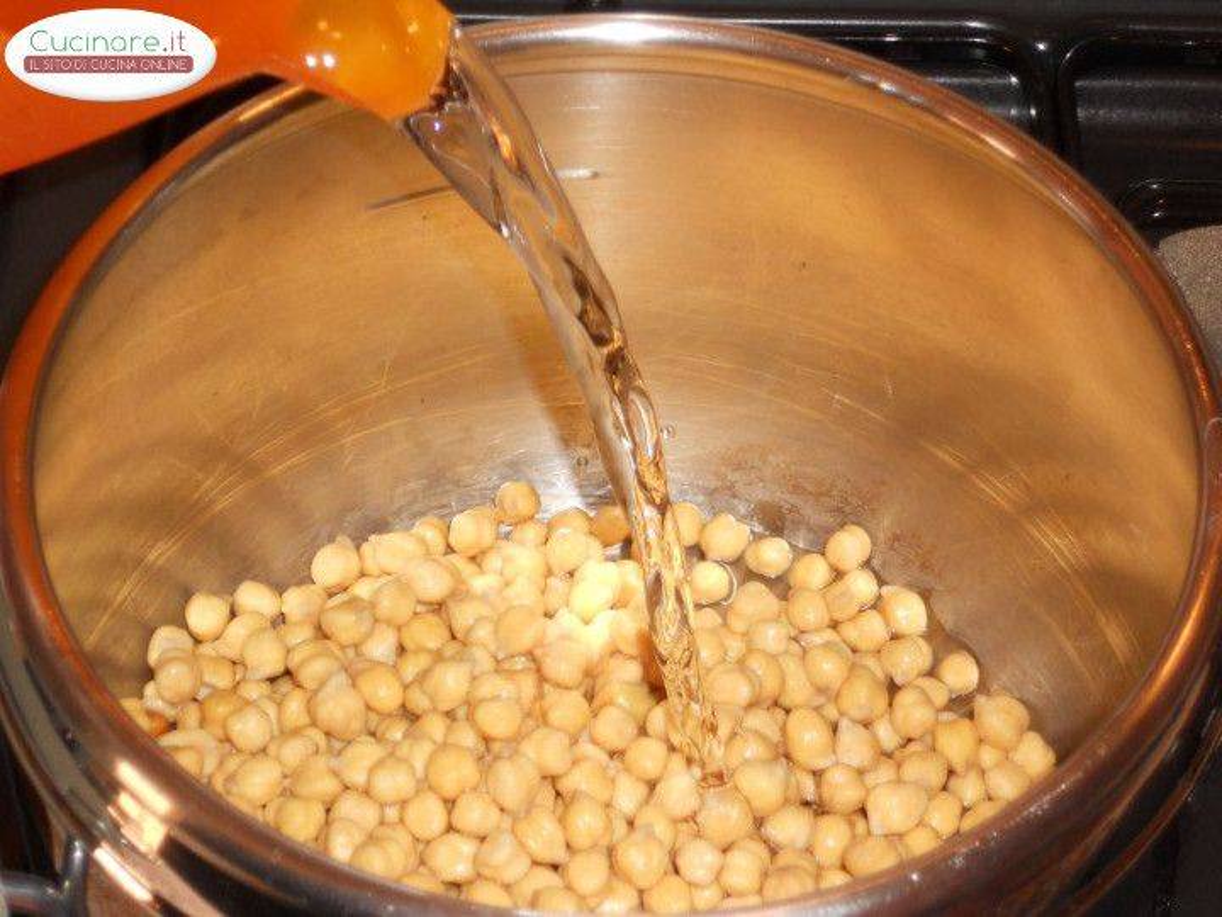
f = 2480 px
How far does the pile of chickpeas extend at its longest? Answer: 21.0 centimetres
